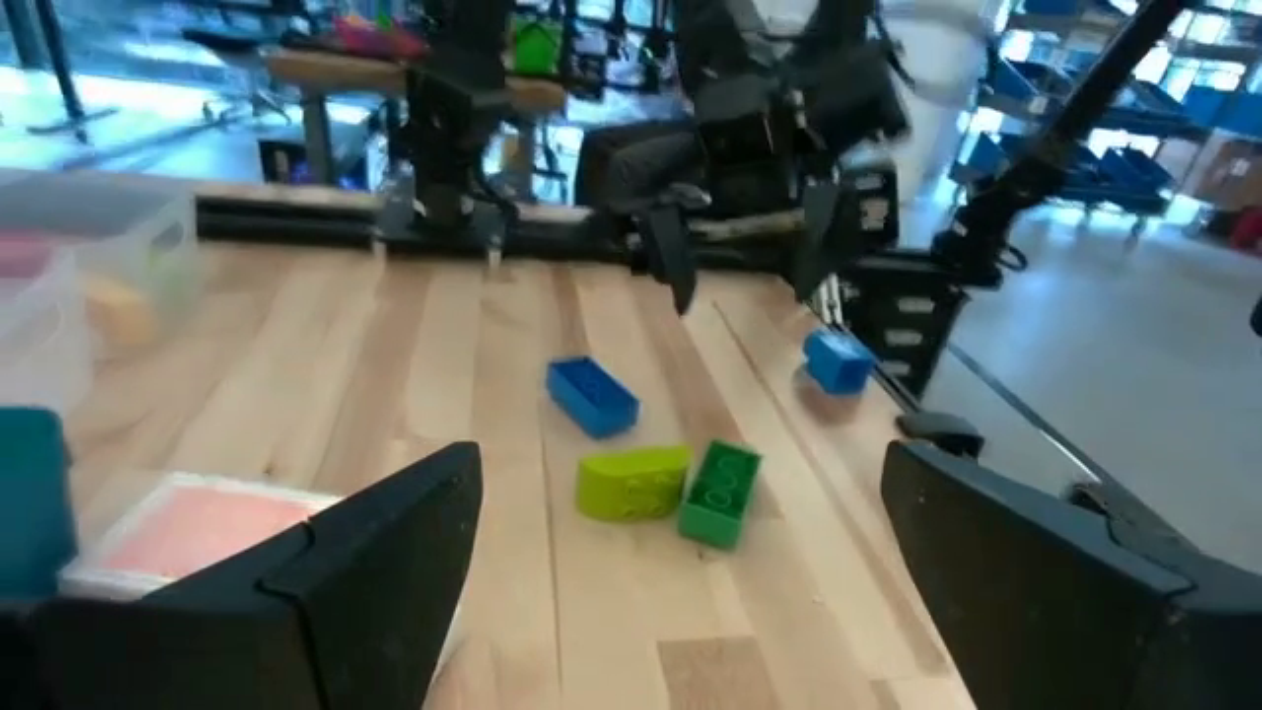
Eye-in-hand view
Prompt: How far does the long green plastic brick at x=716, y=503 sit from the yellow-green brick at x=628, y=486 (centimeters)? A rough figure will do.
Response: 5cm

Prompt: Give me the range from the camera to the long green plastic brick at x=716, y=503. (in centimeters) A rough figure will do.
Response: 33cm

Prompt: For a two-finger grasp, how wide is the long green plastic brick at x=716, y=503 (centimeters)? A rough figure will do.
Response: 3cm

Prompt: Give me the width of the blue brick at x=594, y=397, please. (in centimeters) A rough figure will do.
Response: 4cm

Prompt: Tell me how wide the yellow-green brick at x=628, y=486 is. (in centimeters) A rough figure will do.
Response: 4cm

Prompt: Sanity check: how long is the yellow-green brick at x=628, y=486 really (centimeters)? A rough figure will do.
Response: 6cm

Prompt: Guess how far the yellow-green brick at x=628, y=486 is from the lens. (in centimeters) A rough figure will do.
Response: 33cm

